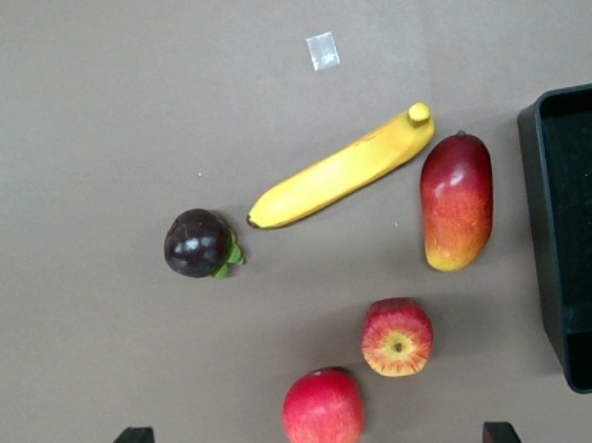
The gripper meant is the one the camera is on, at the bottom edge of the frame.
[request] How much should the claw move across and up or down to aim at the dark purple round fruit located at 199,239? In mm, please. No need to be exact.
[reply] left by 129 mm; up by 24 mm
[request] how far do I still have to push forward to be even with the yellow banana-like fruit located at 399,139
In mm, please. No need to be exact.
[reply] 308 mm
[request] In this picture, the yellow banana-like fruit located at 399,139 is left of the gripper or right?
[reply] right
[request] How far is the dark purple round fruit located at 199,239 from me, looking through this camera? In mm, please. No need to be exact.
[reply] 485 mm
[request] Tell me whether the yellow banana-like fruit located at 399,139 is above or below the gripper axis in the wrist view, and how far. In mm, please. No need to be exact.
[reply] up by 109 mm
